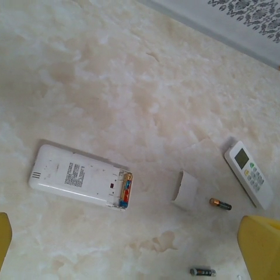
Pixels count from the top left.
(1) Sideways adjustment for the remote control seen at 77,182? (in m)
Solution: left: 0.055 metres
